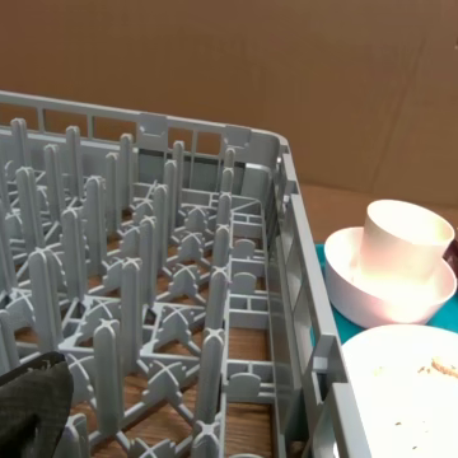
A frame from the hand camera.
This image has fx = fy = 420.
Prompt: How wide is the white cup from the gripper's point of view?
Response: 6.6 centimeters

